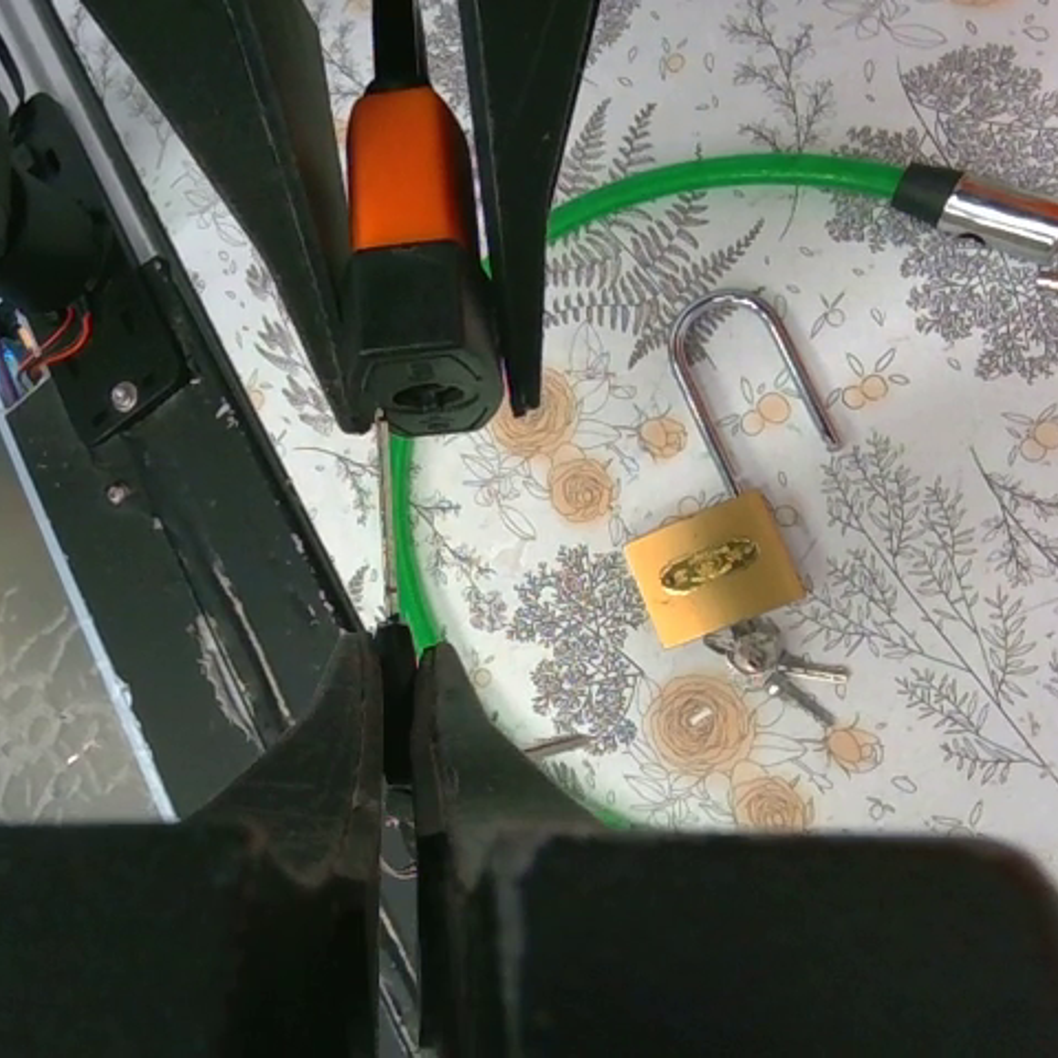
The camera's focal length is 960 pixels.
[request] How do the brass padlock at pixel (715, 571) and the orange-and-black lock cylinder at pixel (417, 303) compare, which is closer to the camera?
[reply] the orange-and-black lock cylinder
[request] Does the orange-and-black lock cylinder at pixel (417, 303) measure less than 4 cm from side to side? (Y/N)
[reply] Y
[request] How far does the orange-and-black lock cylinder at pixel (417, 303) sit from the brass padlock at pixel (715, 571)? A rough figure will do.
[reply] Around 26 cm, point to point.
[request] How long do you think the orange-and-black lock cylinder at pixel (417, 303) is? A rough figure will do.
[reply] Approximately 5 cm.
